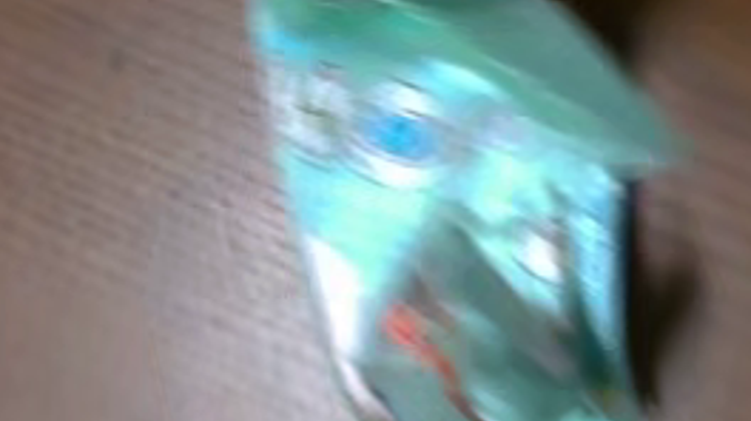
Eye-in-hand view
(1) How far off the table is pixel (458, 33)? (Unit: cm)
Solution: Its height is 3.3 cm.
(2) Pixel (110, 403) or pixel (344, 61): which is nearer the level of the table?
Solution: It's pixel (110, 403).
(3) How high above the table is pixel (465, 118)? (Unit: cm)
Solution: It's 3.6 cm up.
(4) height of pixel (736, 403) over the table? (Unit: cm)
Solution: Its height is 0.0 cm.
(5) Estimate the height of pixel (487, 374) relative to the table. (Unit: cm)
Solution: Its height is 3.8 cm.
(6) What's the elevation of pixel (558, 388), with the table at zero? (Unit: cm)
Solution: Its height is 3.4 cm.
